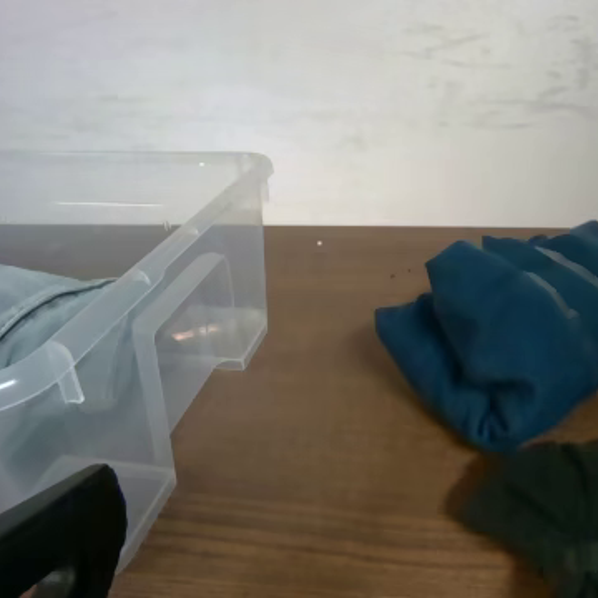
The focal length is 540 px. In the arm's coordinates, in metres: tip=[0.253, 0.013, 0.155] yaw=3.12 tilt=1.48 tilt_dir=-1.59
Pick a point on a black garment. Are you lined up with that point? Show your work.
Black garment: pixel (573, 495)
Spot straight below the gripper: below the picture
Gap right in the picture ≈ 0.089 m
Gap up in the picture ≈ 0.111 m
Picture right, in the arm's axes = (cos(yaw), sin(yaw)) = (cos(3.12), sin(3.12)) = (-1.000, 0.022)
Picture up, in the arm's axes = (-sin(yaw), cos(yaw)) = (-0.022, -1.000)
Move = gap right × picture right + gap up × picture up = 0.089 × (-1.000, 0.022) + 0.111 × (-0.022, -1.000) = (-0.091, -0.109) m
New position = tip + move = (0.253, 0.013) + (-0.091, -0.109) = (0.162, -0.096) m
Length of the move = √((-0.091)² + (-0.109)²) = 0.142 m
Lined up (within 0.02 m)? 0.142 ≥ 0.02, so no
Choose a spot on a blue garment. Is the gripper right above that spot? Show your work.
Blue garment: pixel (544, 308)
Spot straight below the gripper: below the picture
Gap right in the picture ≈ 0.090 m
Gap up in the picture ≈ 0.198 m
Picture right, in the arm's axes = (cos(yaw), sin(yaw)) = (cos(3.12), sin(3.12)) = (-1.000, 0.022)
Picture up, in the arm's axes = (-sin(yaw), cos(yaw)) = (-0.022, -1.000)
Move = gap right × picture right + gap up × picture up = 0.090 × (-1.000, 0.022) + 0.198 × (-0.022, -1.000) = (-0.094, -0.196) m
New position = tip + move = (0.253, 0.013) + (-0.094, -0.196) = (0.159, -0.183) m
Length of the move = √((-0.094)² + (-0.196)²) = 0.217 m
Lined up (within 0.02 m)? 0.217 ≥ 0.02, so no
